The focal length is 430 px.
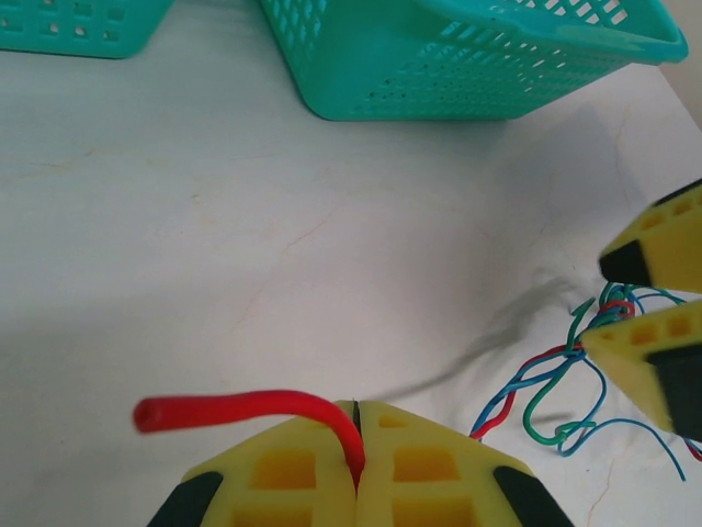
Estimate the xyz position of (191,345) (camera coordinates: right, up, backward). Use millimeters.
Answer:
(-59, -30, -158)

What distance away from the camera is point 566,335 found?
10.38 inches

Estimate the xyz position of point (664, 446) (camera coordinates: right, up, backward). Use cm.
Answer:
(19.5, -11.4, -26.6)

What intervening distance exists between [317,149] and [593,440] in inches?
8.71

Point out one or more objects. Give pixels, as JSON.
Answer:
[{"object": "red cable", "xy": [236, 408]}]

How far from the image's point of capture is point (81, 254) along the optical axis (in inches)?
5.99

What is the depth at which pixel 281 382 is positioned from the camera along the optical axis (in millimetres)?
168

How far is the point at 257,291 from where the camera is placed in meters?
0.179

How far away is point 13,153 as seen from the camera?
0.154 metres

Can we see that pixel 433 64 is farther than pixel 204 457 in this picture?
Yes

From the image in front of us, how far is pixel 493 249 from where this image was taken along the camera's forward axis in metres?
0.263

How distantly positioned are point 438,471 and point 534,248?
24.1cm

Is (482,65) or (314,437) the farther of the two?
(482,65)

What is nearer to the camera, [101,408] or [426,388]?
[101,408]

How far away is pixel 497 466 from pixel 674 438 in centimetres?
29.2

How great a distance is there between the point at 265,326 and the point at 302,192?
7.1cm

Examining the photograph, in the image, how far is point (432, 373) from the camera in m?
0.205

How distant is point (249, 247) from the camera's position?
18.5 centimetres
